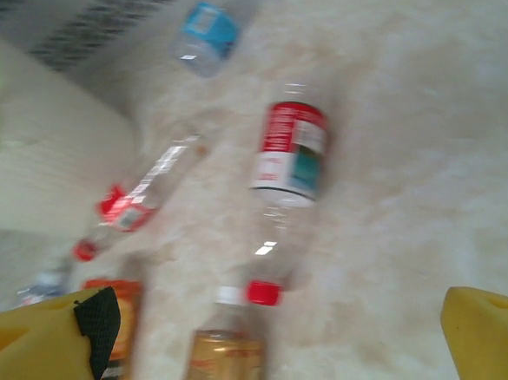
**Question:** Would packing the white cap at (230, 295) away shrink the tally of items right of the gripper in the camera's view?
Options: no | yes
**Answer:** no

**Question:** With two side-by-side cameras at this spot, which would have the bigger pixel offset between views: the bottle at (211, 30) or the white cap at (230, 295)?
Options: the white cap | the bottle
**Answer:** the white cap

